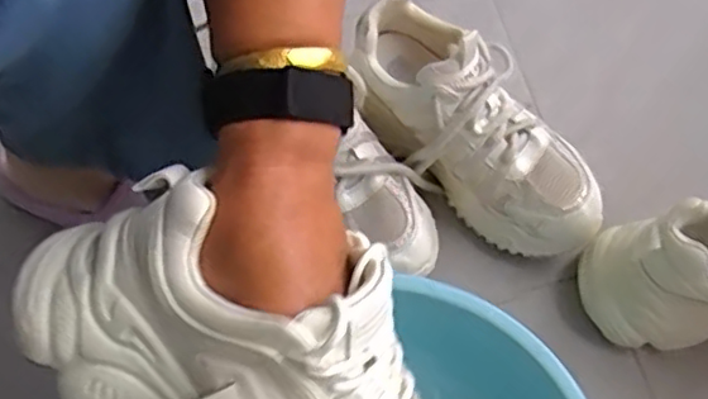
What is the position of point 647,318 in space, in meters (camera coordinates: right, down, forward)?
(0.210, 0.085, 0.504)

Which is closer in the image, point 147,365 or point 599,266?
point 147,365

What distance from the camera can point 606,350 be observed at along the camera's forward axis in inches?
21.37

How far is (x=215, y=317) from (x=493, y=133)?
0.28 metres

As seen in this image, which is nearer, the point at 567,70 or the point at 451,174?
the point at 451,174

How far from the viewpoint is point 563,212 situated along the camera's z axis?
523 millimetres

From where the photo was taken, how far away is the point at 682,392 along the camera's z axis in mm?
526

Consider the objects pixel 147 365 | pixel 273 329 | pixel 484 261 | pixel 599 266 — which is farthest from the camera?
pixel 484 261

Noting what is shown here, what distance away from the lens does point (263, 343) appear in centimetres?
31.6

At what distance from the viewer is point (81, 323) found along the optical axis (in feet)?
1.17

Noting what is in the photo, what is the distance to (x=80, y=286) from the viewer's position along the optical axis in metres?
0.36

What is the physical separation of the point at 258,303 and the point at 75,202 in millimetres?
328

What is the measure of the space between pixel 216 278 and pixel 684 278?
0.998 ft

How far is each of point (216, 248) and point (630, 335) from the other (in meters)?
0.33

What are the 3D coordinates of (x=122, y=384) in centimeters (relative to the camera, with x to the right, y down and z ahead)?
(-10.6, 8.6, 35.5)

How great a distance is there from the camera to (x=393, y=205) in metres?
0.54

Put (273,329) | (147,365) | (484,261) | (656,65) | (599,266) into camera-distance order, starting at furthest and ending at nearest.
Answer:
(656,65), (484,261), (599,266), (147,365), (273,329)

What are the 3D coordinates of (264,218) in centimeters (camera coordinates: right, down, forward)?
(-3.7, 0.9, 32.3)

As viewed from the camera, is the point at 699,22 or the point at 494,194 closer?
the point at 494,194

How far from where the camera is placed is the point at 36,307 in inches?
14.40

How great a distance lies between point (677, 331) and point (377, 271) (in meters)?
0.29

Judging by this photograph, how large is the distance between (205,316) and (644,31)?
1.753ft

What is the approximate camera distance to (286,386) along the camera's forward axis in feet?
1.08
